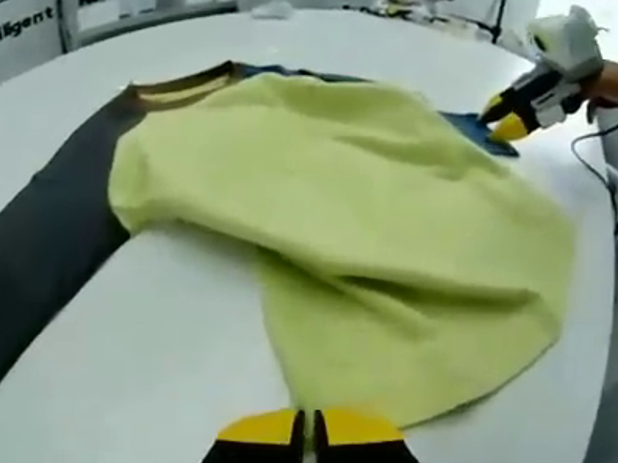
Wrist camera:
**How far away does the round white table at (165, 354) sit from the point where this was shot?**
13.1 centimeters

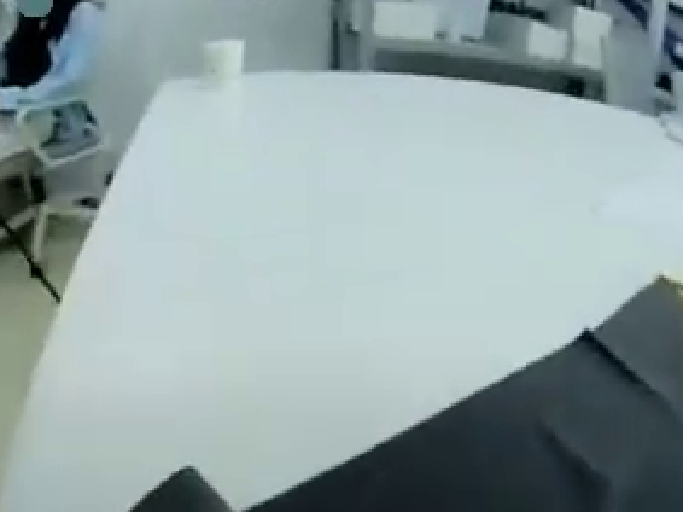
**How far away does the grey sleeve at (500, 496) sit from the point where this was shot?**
20.5 centimeters

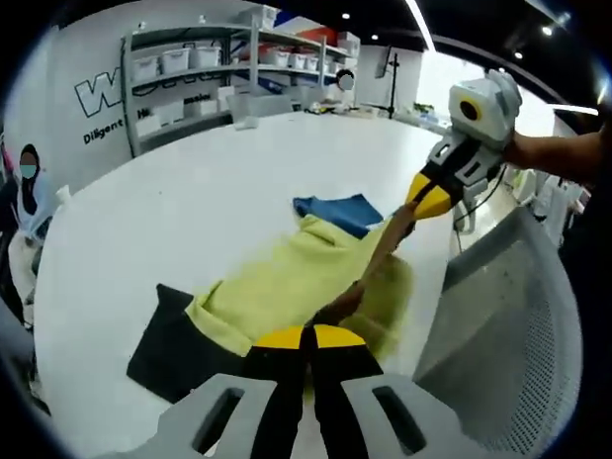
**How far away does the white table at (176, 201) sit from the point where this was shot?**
40.6 centimeters

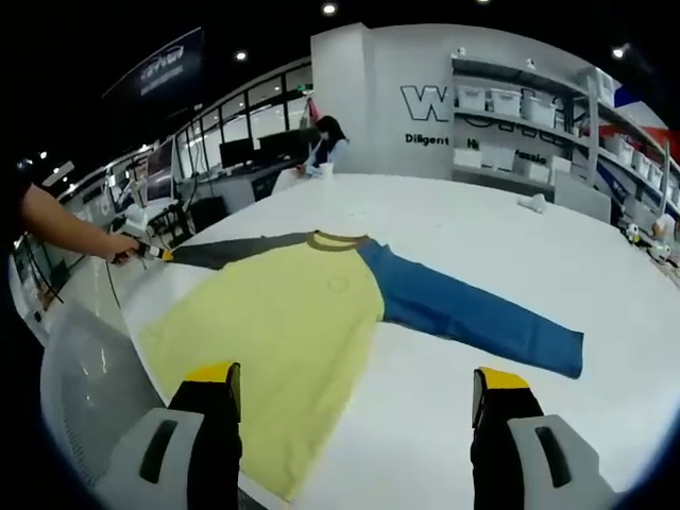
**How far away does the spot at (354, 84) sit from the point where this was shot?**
198.5 centimeters

